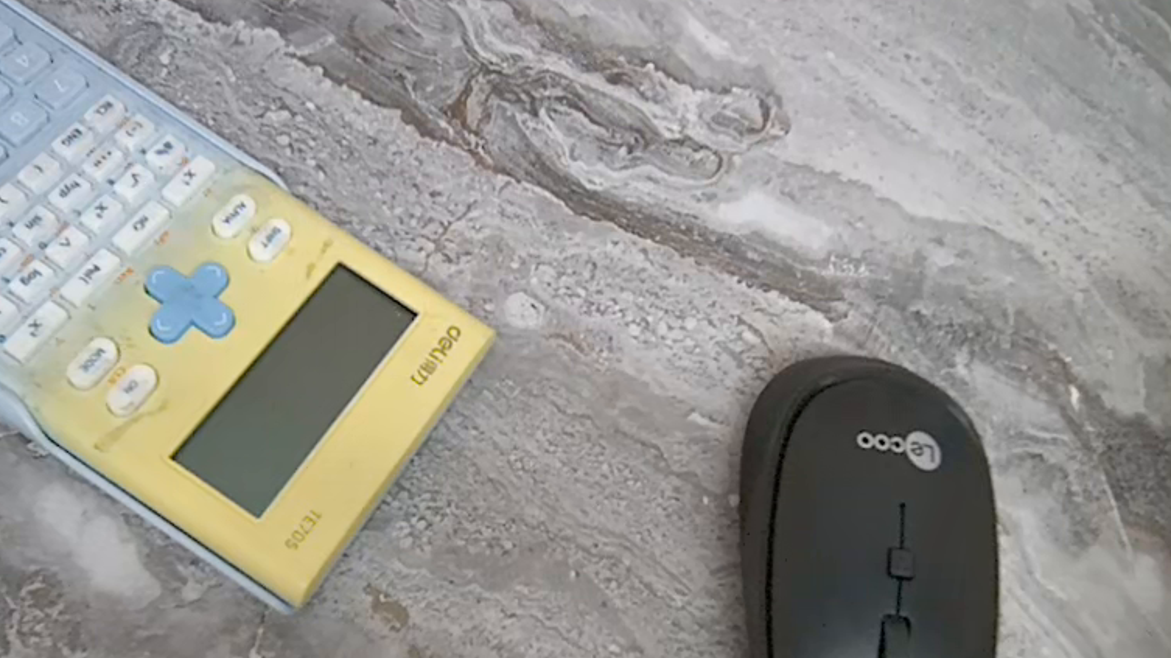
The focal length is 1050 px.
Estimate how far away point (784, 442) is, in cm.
23.9
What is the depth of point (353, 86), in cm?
28.6
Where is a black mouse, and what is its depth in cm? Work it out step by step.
Location: (871, 531)
Endpoints: (744, 571), (996, 565)
Apparent span = sqrt((996 - 744)^2 + (571 - 565)^2) = 252 px
Actual span: about 5.8 cm
Depth = focal length * actual span / apparent span = 1050 * 5.8 / 252 = 24.2 cm
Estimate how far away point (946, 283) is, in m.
0.30
